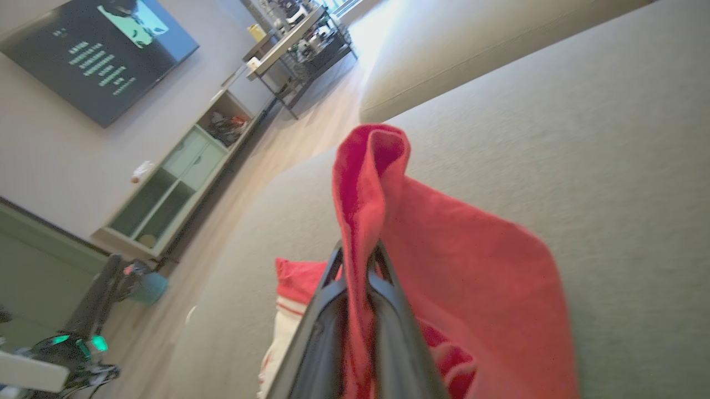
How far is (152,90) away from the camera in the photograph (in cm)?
216.3

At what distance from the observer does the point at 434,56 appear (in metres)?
0.571

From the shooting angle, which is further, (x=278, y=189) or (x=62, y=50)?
(x=62, y=50)

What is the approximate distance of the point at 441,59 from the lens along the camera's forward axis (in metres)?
0.556

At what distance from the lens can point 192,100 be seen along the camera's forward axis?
7.863ft

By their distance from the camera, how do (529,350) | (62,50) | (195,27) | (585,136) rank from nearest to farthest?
(529,350) < (585,136) < (62,50) < (195,27)

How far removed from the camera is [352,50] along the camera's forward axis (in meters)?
2.294

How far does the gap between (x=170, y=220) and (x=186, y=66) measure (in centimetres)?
145.4

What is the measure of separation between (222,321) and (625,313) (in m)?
0.465

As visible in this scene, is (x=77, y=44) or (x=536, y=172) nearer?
(x=536, y=172)

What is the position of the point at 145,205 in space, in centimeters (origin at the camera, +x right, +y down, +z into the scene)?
(-148.2, -11.6, 190.4)

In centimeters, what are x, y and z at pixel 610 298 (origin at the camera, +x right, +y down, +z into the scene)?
(15.2, 4.6, 15.8)

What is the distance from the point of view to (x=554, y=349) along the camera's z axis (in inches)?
5.93

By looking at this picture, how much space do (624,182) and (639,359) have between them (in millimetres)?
116

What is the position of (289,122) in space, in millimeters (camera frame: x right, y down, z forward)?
(-570, -860, 2357)

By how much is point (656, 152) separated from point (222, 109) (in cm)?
298.0

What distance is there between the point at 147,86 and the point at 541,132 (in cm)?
277.2

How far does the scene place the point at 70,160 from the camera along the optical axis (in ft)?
5.622

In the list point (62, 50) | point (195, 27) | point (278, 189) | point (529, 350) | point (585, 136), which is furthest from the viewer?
point (195, 27)

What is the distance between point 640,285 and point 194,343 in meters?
0.548

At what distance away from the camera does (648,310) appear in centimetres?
14.5

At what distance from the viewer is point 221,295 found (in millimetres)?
474
